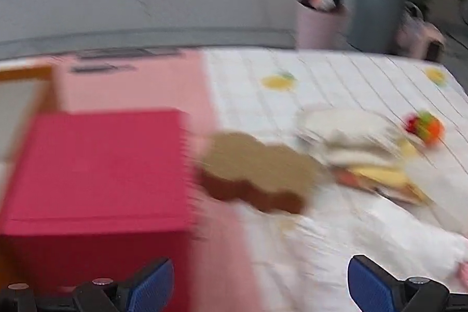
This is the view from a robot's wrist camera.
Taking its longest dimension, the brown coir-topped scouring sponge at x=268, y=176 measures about 110 mm.
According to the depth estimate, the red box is 203 mm from the camera.
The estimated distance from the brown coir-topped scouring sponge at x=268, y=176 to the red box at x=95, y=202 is 192 mm.
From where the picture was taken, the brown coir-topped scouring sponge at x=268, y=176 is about 367 mm away.
